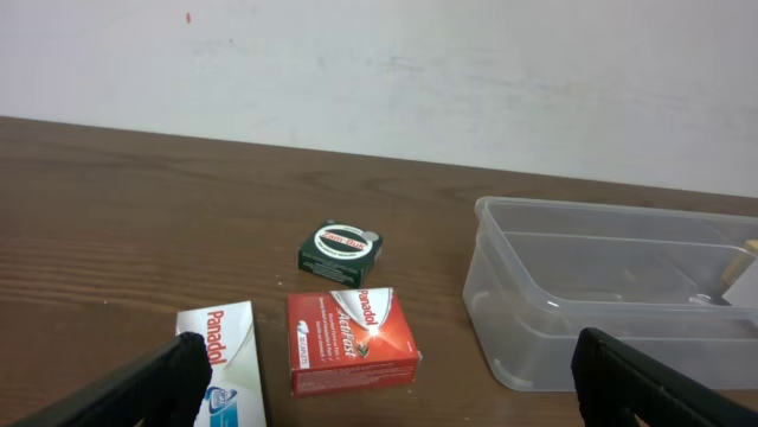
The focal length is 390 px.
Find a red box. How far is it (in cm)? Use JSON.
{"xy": [353, 351], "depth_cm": 26.1}
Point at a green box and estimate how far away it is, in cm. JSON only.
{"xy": [340, 250], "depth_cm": 36.0}
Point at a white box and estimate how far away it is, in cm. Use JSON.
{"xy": [232, 402], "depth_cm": 22.1}
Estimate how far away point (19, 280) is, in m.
0.31
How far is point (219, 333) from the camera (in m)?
0.26
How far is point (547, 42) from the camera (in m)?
0.54
